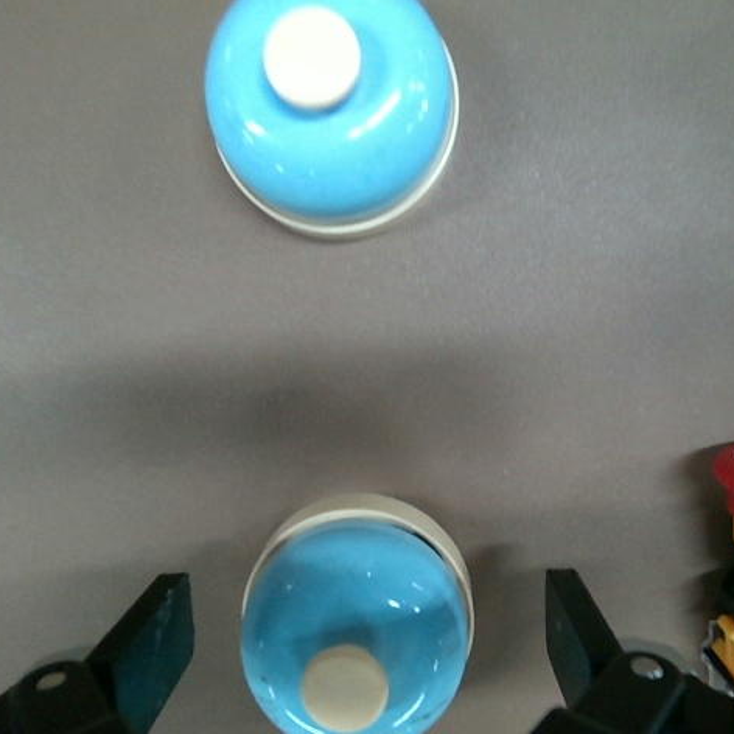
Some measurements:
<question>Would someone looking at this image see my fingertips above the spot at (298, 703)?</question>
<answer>Yes</answer>
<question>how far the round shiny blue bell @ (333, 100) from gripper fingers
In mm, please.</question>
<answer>121</answer>
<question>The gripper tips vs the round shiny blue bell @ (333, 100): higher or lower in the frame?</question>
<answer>Lower</answer>
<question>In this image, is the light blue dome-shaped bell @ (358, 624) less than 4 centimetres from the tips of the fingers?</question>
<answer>Yes</answer>
